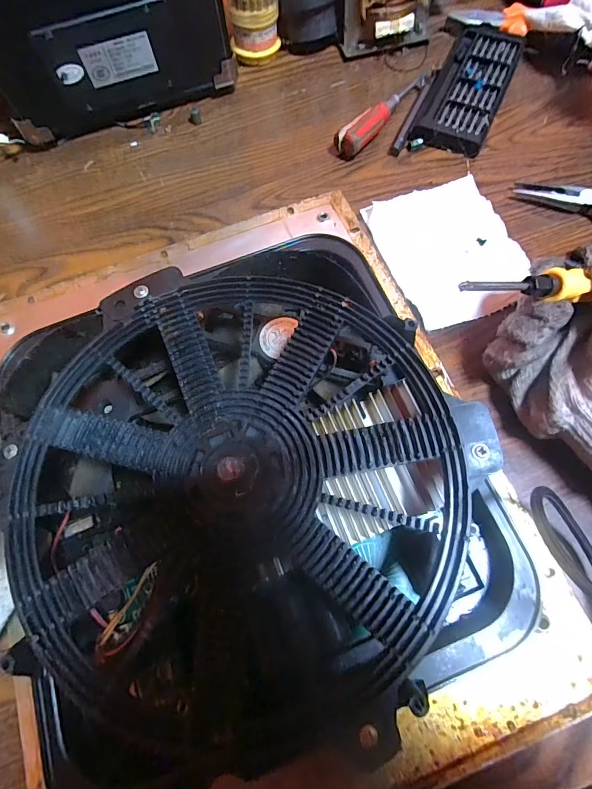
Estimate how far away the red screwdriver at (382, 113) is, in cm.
37.4
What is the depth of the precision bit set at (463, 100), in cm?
38.2
